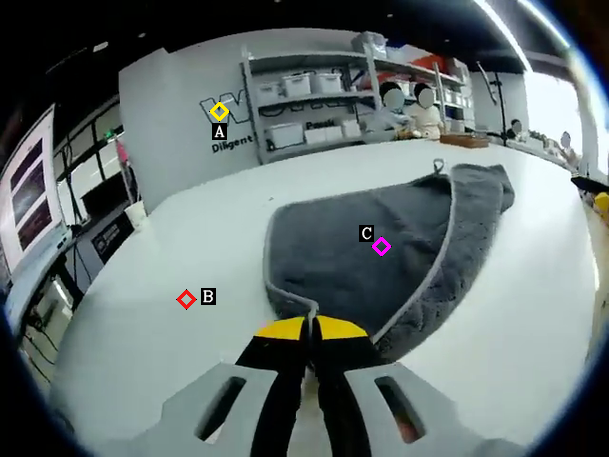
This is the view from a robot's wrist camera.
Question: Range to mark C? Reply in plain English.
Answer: Somewhere near 0.218 metres.

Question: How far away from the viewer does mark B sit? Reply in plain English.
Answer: Maybe 0.196 metres.

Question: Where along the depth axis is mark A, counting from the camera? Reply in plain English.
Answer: I'd say 2.059 metres.

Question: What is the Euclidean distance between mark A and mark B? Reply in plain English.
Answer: About 2.614 metres.

